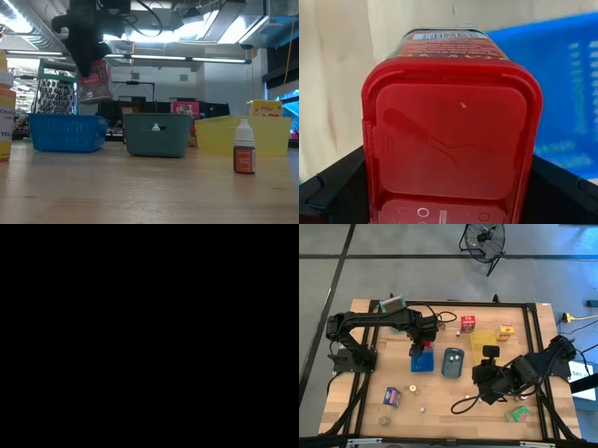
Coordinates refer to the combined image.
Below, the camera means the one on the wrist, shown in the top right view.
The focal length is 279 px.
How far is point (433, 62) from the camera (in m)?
0.070
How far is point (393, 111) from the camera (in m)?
0.073
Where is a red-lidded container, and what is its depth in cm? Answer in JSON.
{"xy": [451, 167], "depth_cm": 7.7}
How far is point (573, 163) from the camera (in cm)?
21.2
